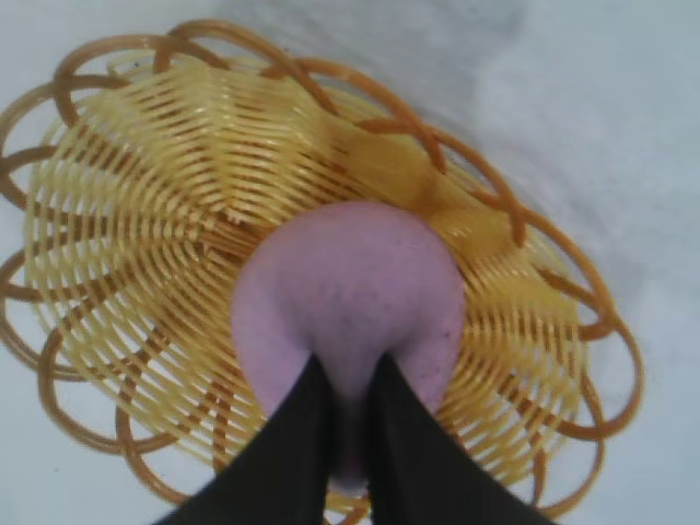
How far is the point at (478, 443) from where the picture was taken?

6.5 inches

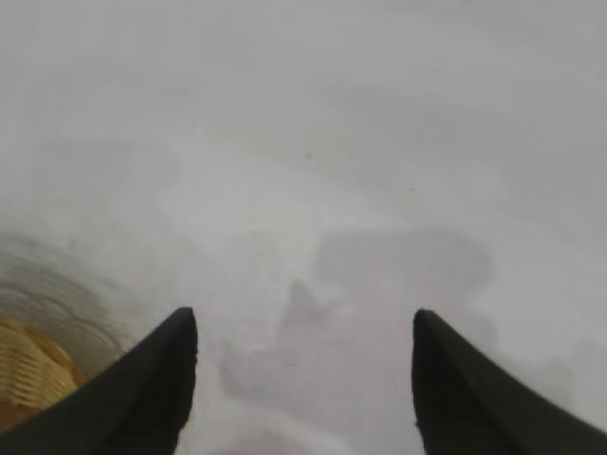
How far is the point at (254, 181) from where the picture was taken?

9.9 inches

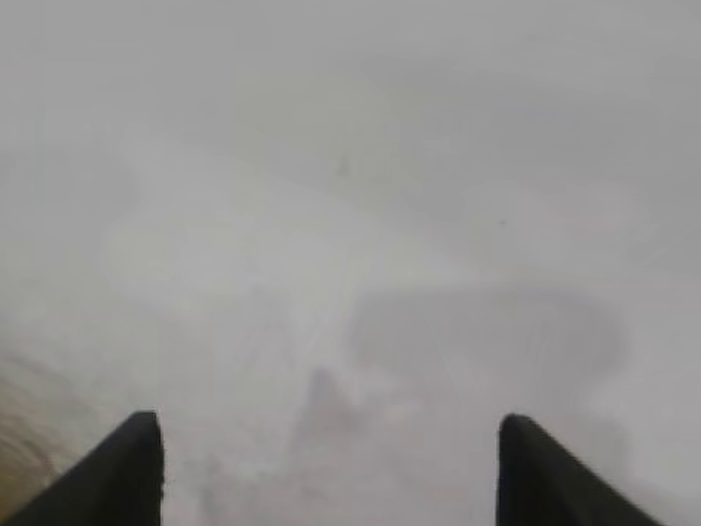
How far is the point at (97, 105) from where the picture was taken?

10.6 inches

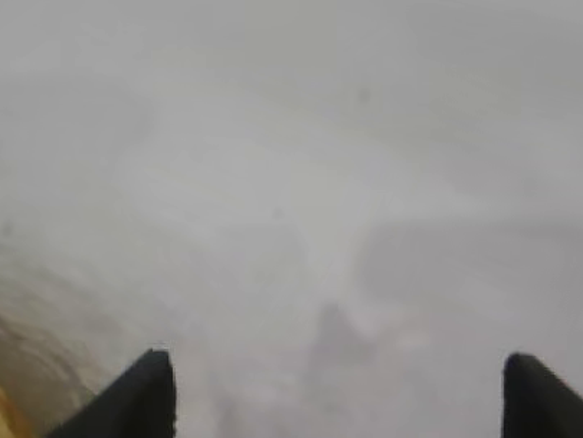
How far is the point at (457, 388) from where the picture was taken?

8.7 inches

